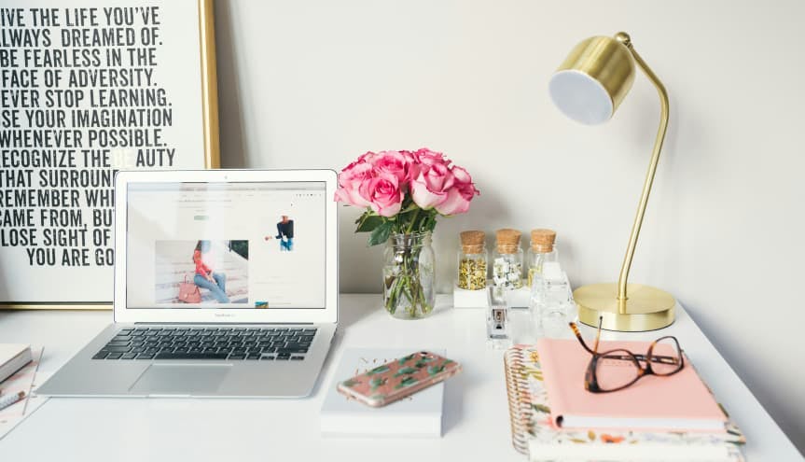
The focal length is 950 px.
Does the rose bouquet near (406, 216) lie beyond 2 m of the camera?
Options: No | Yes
No
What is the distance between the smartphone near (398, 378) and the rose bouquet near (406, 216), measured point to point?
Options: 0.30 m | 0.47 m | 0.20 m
0.30 m
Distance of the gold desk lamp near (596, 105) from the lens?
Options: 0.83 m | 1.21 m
1.21 m
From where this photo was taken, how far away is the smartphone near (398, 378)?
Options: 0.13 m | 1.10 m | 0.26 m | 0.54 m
1.10 m
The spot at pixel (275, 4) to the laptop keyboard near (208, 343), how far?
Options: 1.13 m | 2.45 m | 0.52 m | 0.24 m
0.52 m
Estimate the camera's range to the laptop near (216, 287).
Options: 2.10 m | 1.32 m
1.32 m
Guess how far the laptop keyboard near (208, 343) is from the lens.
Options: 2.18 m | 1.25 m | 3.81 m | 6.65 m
1.25 m
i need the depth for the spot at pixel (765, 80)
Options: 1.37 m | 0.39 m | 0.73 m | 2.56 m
1.37 m
